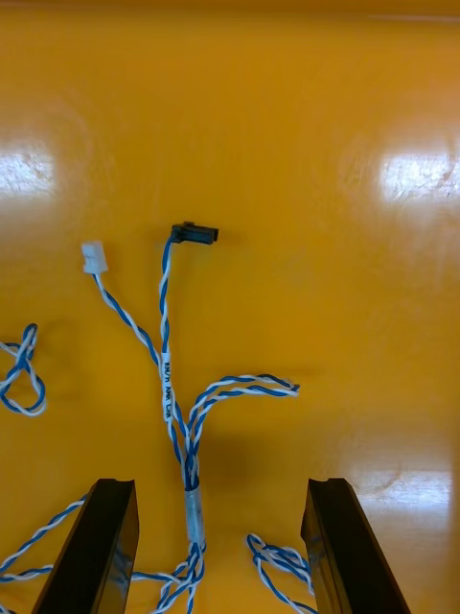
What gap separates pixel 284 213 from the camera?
10.7cm

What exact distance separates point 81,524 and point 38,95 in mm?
109

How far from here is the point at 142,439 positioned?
0.125m

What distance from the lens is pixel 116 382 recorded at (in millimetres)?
120

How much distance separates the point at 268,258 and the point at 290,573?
116 mm

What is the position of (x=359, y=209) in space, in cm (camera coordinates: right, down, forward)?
(3.9, -2.7, 10.6)

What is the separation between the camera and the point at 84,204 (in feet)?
0.349

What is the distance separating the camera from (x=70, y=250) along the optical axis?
109mm

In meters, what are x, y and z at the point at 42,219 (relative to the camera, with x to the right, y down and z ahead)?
(-0.051, -0.025, 0.107)

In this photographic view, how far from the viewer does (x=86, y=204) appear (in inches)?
4.18

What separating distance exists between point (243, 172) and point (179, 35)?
38mm

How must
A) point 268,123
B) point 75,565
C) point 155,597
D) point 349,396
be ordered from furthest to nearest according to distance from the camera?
point 155,597 > point 349,396 > point 268,123 > point 75,565

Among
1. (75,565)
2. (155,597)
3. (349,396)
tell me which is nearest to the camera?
(75,565)

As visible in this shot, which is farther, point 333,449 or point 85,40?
point 333,449

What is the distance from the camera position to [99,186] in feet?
0.345

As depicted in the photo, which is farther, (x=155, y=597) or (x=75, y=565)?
(x=155, y=597)

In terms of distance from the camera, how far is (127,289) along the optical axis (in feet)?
0.369

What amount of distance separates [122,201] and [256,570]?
0.453 ft

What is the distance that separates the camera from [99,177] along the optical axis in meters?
0.104

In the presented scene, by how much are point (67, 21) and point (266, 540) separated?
0.562 feet

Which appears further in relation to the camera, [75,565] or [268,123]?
[268,123]

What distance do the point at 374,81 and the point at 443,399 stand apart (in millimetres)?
97

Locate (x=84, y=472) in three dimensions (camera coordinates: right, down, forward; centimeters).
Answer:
(-4.7, 5.7, 12.9)
